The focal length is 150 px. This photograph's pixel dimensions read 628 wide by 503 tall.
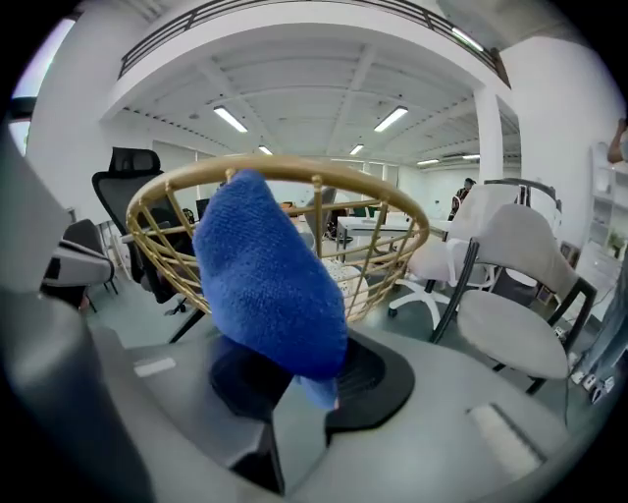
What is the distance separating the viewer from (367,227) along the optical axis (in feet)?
3.89

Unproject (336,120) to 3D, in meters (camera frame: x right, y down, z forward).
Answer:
(0.457, -3.092, 2.887)

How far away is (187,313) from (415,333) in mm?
1467

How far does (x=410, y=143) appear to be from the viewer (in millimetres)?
3660

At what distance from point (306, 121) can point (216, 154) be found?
3270mm

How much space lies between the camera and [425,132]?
270.9cm

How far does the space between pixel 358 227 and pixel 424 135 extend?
165.41 inches

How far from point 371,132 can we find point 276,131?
2.65 metres

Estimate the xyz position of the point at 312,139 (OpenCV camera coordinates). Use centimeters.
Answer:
(-14.5, -353.8, 417.2)

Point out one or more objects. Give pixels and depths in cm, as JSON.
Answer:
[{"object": "blue cloth", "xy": [268, 284], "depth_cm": 5.1}]

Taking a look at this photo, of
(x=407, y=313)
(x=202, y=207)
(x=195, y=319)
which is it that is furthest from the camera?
(x=202, y=207)

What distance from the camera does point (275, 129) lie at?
3299 mm

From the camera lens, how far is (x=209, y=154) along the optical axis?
3727 mm

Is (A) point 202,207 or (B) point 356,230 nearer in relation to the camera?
(B) point 356,230

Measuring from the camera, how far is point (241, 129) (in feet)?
8.04

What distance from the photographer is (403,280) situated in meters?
1.06

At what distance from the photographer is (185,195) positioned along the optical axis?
3240 mm

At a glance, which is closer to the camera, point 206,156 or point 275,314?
point 275,314
